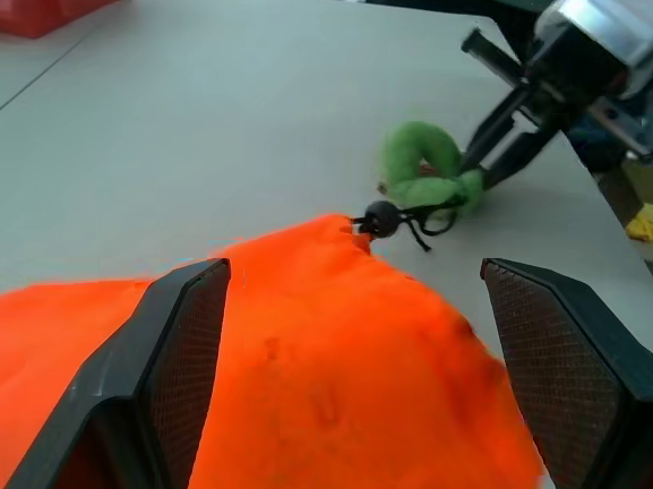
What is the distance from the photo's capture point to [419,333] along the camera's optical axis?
0.145m

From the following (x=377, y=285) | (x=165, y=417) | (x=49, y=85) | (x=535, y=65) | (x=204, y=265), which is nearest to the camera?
(x=165, y=417)

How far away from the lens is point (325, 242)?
7.28 inches

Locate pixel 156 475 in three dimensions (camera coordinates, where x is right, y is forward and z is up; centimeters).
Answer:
(-2.5, 6.4, -3.4)

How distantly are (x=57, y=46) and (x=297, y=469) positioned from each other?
0.389 metres

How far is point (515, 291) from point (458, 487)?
0.212ft

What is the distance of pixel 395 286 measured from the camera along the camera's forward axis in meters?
0.161

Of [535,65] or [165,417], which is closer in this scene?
[165,417]

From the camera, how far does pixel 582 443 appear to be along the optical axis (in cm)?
6.8

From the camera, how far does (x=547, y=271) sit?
8.5 centimetres

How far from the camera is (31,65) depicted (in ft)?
1.083

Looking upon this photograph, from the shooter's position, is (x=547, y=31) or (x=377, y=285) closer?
(x=377, y=285)

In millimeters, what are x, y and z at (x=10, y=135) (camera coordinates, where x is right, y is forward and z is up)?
(-192, 264, 67)

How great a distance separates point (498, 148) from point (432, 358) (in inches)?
6.42

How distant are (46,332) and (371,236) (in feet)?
0.472

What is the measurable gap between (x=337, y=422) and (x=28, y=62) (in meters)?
0.363

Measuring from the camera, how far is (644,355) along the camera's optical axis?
0.212 ft

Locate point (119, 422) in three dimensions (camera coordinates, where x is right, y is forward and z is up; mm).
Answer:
(-27, 58, -24)

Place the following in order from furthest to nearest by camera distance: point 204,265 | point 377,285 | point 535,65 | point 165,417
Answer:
point 535,65
point 377,285
point 204,265
point 165,417

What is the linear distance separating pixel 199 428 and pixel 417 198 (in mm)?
171

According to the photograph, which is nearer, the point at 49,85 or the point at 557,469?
the point at 557,469

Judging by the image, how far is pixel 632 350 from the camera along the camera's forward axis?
65 millimetres

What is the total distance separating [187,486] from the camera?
0.240 feet
